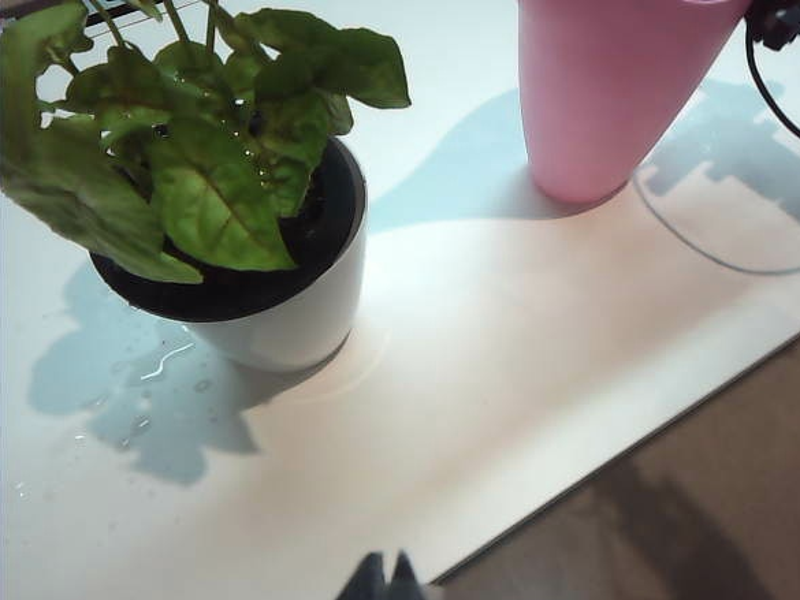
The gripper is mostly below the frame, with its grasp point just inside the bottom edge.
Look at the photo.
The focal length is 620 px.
**How long is a straight line from the fingertips to the can at (614, 96) in meters? Number only.**
0.350

**Would the gripper have to move left or right to meet the plant at (219, 205)?**
left

**If you want to line up with the small puddle at (153, 373), is it a left or a right move?**
left

**if the hand moves 0.2 m straight ahead, does it still fall short of the small puddle at (153, 373)**
Yes

**Compute the depth of the plant at (219, 205) in camera coordinates. Give it in meters. Number only.**
0.237

